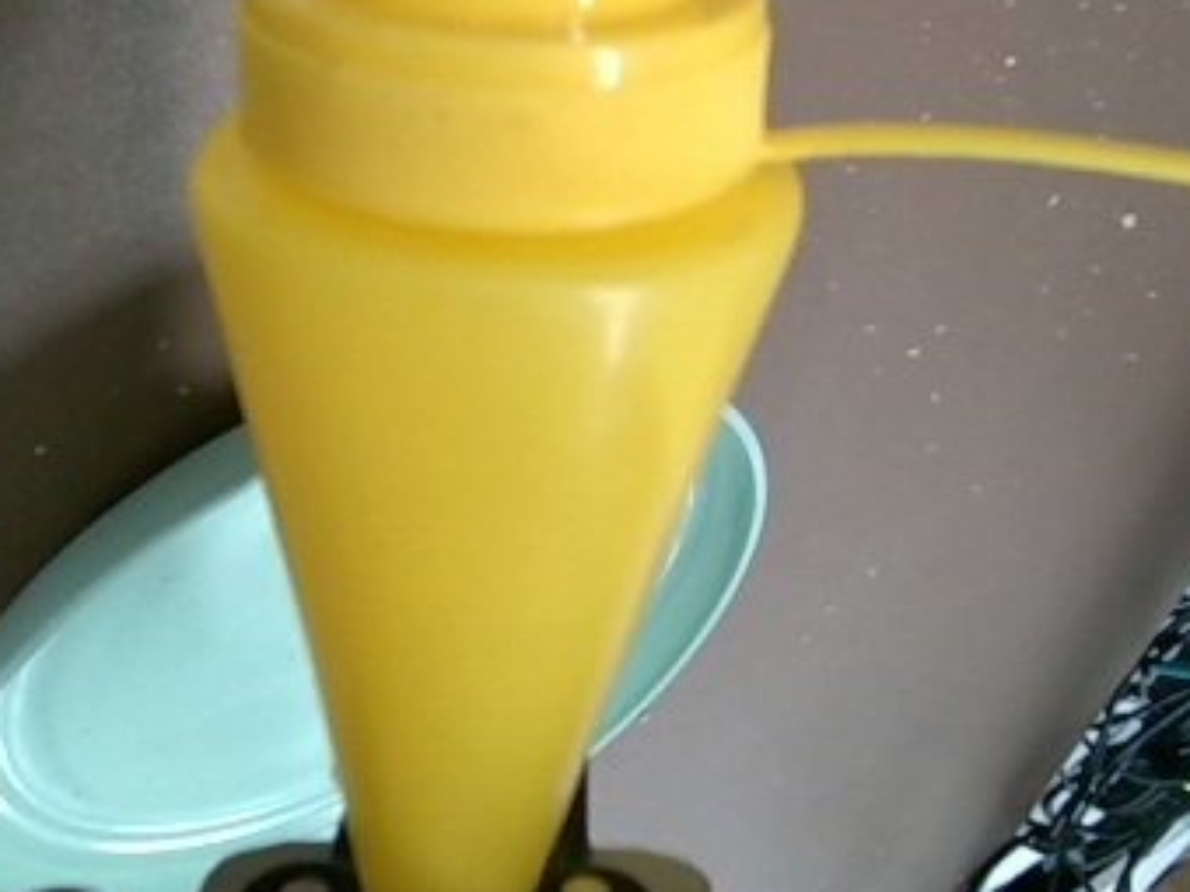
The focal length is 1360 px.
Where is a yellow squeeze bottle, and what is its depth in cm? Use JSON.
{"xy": [502, 218], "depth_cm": 8.1}
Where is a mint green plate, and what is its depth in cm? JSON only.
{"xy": [127, 736], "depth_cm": 29.2}
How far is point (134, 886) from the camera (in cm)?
32.1
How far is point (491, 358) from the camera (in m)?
0.081
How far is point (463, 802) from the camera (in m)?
0.102
